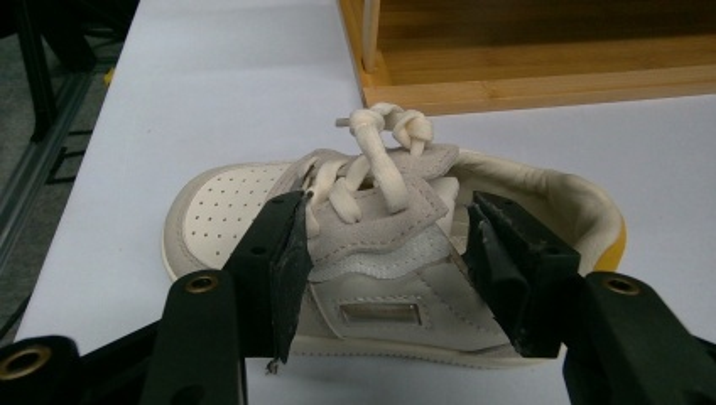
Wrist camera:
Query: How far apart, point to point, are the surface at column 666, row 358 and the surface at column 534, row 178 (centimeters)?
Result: Approximately 6.3 cm.
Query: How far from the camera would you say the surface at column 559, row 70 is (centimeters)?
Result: The camera is 26.0 cm from the surface at column 559, row 70.
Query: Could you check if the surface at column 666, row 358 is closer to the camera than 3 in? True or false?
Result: True
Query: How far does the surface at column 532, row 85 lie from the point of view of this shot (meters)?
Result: The camera is 0.240 m from the surface at column 532, row 85.
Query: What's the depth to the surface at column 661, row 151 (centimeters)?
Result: About 22.1 cm.
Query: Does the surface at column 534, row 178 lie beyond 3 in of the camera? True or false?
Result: True
